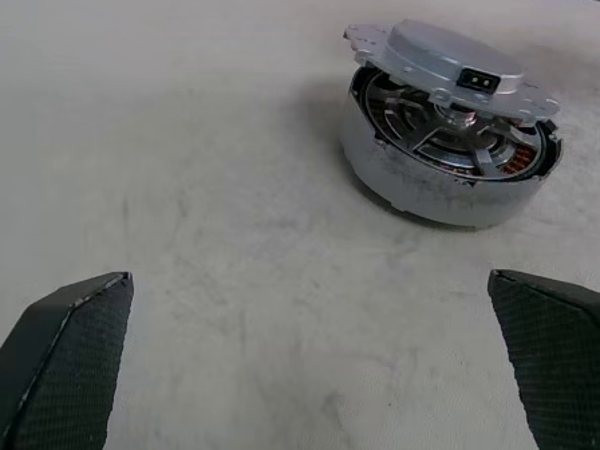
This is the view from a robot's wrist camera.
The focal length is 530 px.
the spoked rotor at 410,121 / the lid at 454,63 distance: 3cm
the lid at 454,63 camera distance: 21cm
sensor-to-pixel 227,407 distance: 16cm
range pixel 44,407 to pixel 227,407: 10cm
